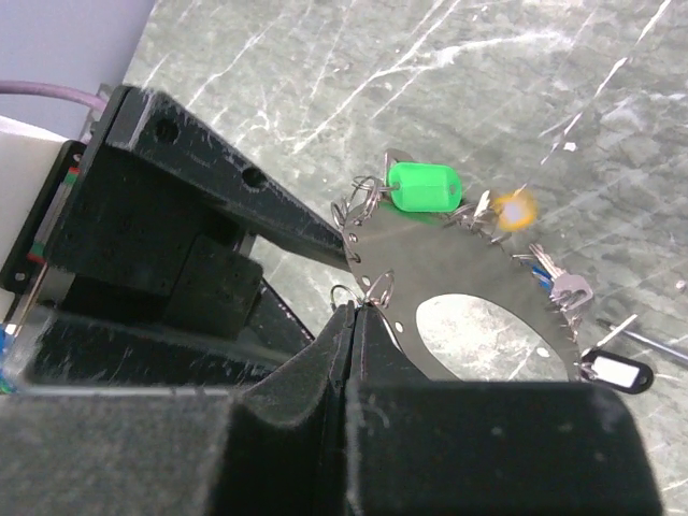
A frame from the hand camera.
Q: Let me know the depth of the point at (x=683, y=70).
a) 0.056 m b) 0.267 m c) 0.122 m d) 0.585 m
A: b
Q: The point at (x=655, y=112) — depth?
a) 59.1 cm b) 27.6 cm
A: b
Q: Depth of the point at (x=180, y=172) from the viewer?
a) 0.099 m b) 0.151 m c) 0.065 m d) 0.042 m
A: b
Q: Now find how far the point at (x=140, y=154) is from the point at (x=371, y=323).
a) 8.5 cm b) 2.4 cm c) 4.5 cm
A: a
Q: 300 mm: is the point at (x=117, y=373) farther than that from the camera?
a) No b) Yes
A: a
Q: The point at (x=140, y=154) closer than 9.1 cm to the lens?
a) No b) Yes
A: a
